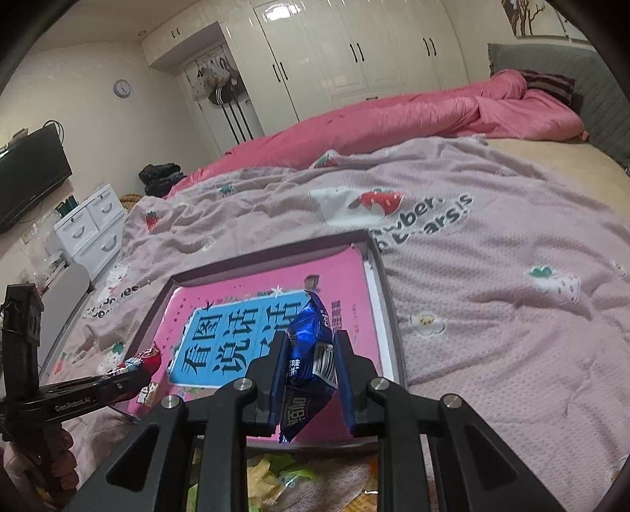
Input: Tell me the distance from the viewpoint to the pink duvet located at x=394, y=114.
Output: The camera is 573 millimeters from the pink duvet located at x=394, y=114.
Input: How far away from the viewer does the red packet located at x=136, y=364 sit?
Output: Maybe 173 millimeters.
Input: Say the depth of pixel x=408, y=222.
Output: Maybe 286 millimeters.
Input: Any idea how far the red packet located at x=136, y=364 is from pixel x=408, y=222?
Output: About 346 millimeters.
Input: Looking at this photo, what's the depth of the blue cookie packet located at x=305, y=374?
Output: Somewhere near 96 millimeters.
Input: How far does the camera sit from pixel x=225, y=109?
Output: It's 2477 millimeters away.
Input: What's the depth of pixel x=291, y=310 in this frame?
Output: I'd estimate 249 millimeters.
